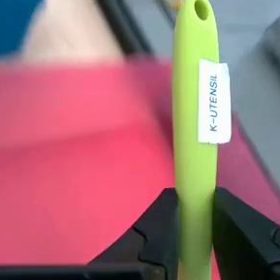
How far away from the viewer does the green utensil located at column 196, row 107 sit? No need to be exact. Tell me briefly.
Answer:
Approximately 99 mm.
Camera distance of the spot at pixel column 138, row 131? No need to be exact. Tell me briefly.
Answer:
256 mm or so.
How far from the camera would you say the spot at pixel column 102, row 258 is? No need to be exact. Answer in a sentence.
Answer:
That's 62 mm.
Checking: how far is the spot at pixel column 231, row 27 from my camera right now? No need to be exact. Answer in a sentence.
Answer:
I'd say 2186 mm.
